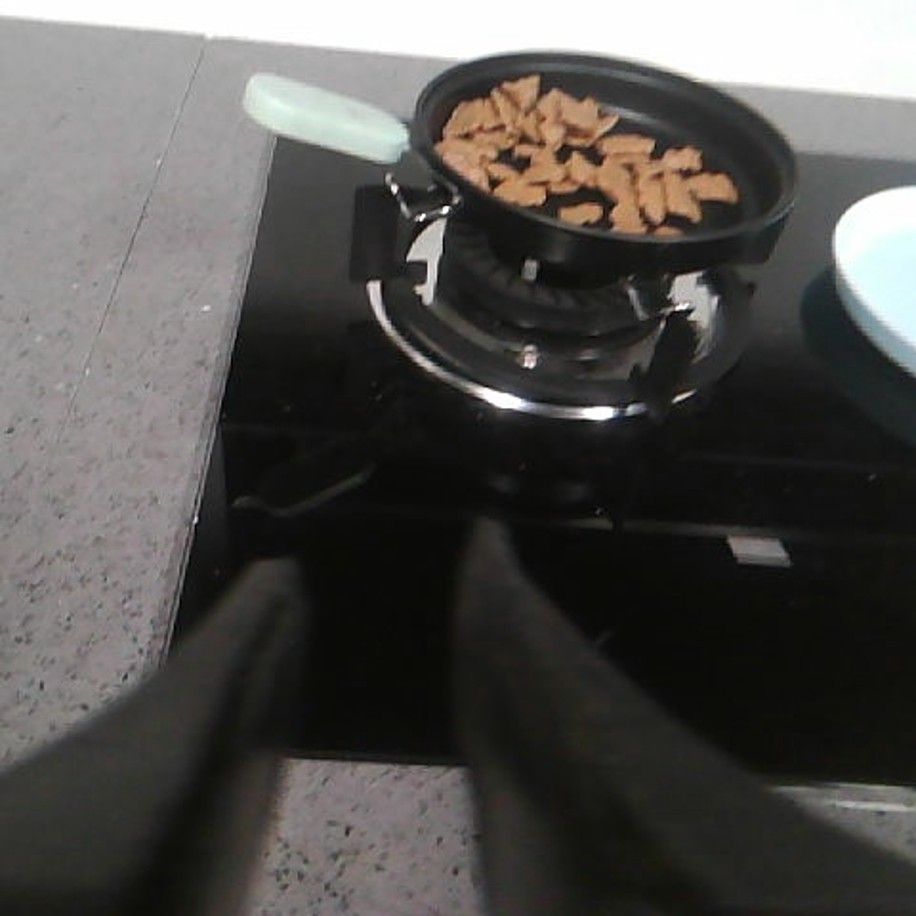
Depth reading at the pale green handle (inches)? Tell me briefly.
From the lens, the pale green handle is about 13.2 inches away.
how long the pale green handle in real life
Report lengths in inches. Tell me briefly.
At its longest, the pale green handle measures roughly 2.5 inches.
